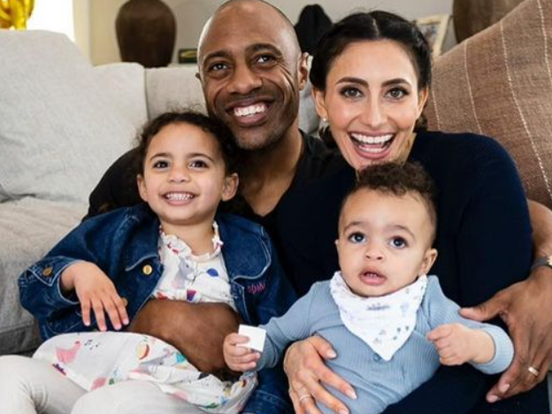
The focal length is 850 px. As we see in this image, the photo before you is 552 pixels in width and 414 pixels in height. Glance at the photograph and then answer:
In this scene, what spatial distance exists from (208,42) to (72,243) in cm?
59

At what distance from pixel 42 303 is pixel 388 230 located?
2.15 feet

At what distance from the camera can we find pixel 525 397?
4.23ft

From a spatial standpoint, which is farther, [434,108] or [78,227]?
[434,108]

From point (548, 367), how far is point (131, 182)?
0.91 meters

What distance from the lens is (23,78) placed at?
94.4 inches

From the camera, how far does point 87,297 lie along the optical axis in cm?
144

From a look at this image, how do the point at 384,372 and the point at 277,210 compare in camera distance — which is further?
the point at 277,210

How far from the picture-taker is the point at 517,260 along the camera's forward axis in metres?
1.28

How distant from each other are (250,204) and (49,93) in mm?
923

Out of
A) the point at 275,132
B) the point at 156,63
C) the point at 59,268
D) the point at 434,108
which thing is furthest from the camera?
the point at 156,63

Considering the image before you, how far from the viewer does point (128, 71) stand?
2.91 meters

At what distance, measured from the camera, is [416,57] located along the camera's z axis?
1455mm

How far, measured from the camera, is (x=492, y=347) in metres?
1.19

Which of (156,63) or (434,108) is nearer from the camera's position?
(434,108)

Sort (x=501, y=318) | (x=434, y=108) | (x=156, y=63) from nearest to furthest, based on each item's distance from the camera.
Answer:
(x=501, y=318) < (x=434, y=108) < (x=156, y=63)

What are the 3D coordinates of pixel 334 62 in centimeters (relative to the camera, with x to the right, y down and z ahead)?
(10, -25, 146)

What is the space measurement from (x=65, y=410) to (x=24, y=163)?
1.04 m

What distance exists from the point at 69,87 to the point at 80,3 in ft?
6.76

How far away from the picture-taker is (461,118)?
7.17ft

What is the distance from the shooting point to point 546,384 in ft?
4.38

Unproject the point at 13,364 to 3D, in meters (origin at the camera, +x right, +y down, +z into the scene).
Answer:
(-0.43, 0.26, 1.41)

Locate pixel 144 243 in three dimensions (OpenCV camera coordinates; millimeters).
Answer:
(-240, 67, 1561)
